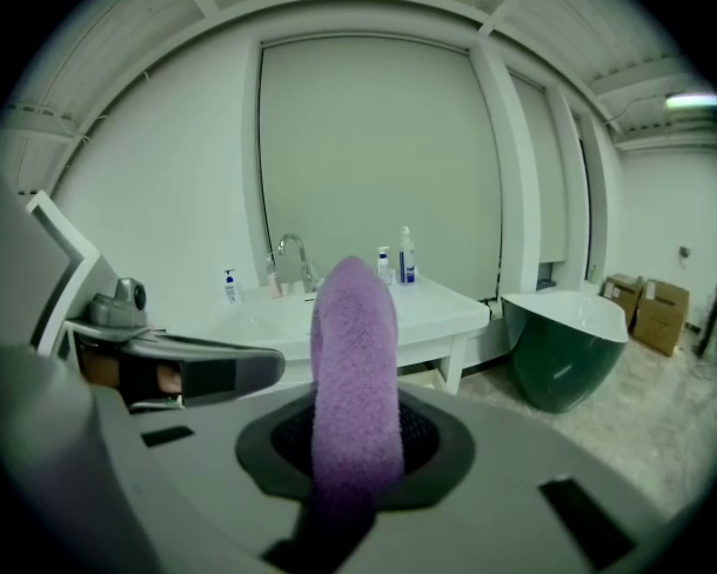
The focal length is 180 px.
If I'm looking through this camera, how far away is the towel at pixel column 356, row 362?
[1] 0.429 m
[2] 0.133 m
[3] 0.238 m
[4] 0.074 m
[4]
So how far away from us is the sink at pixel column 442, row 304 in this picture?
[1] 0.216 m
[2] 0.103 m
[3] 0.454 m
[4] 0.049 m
[3]
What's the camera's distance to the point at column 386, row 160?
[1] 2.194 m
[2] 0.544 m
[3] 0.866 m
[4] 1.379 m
[3]
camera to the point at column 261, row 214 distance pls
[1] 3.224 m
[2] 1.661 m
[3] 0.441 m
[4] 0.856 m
[4]
